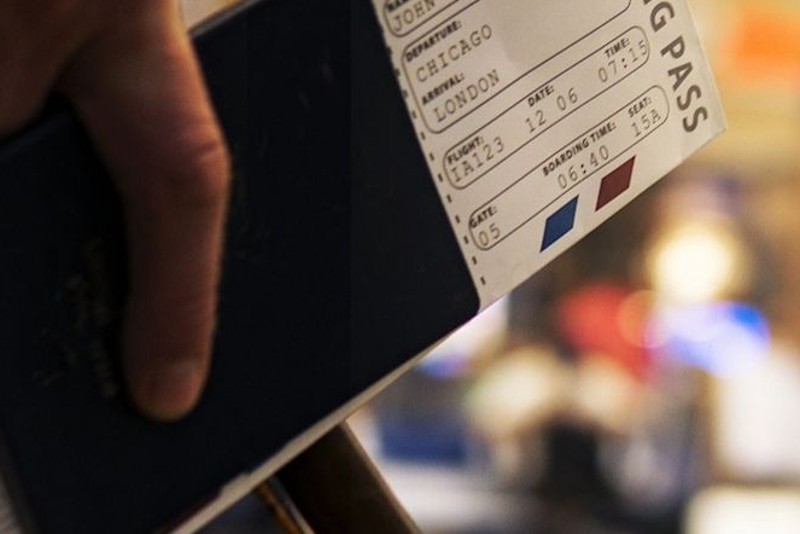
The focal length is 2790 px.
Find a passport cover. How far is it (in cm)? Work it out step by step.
Location: (280, 291)
Endpoints: (1, 474), (392, 74)
Span in pixels = √((392 − 1)² + (474 − 74)²) = 559 px
Actual span ≈ 12.6 cm
Depth = focal length × actual span / span in pixels = 2790 × 12.6 / 559 = 62.9 cm
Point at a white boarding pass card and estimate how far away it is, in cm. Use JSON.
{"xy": [544, 53], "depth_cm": 67.9}
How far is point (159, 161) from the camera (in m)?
0.58
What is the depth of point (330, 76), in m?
0.64
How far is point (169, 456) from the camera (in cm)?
61.4
